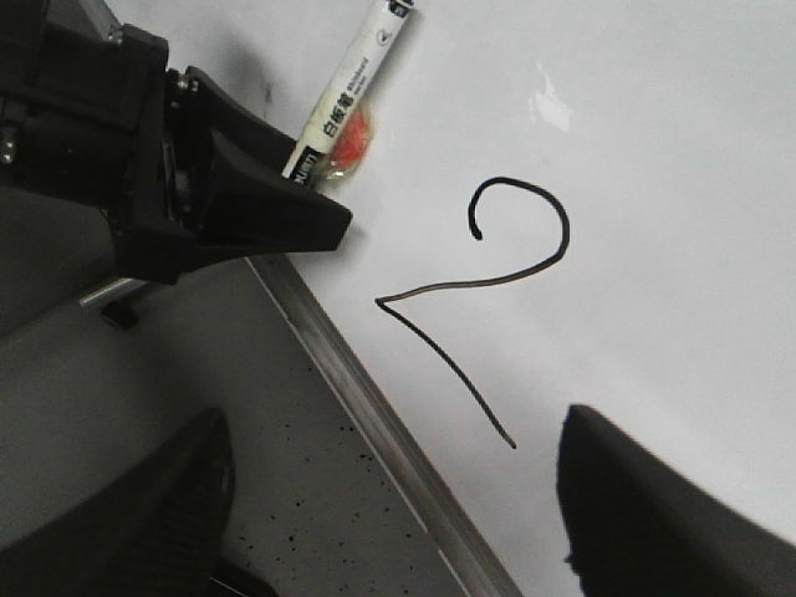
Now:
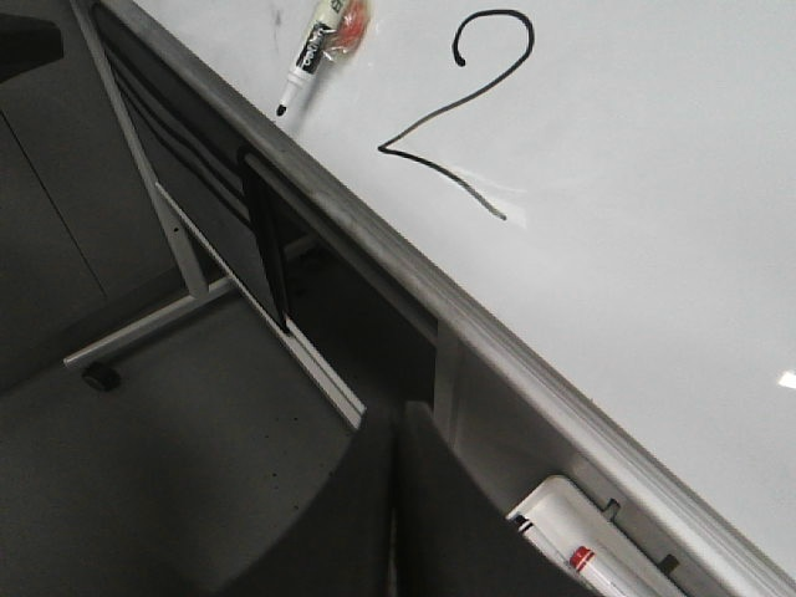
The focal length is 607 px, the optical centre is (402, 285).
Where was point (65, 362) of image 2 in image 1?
[81, 303]
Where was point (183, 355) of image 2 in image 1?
[199, 296]
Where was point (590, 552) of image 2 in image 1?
out of view
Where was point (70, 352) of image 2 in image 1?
[87, 292]
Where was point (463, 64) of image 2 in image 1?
[479, 237]
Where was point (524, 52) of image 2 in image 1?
[554, 252]
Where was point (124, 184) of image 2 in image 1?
hidden
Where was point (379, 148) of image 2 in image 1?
[377, 301]
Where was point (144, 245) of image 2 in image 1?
hidden
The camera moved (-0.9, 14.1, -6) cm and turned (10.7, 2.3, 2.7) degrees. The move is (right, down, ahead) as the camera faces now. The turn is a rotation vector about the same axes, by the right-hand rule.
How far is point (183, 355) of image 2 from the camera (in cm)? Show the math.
Match in image 1: (199, 296)
Lens distortion: small
Corrected for the turn = (199, 296) rotated by (-10.7, -2.3, -2.7) degrees = (170, 423)
Disparity in y = 423 - 355 = 68 px
Pixels from centre = 423 - 285 = 138 px
Depth = (focal length * move down - pixels from centre * move ahead) / disparity = (607 * 14.1 - 138 * (-6)) / 68 = (8558.7 - (-828)) / 68 = 9386.7 / 68 = 138.0 cm
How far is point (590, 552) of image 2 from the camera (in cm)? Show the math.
Match in image 1: out of view, so can't triangulate
Depth by eye ≈ 36.5 cm
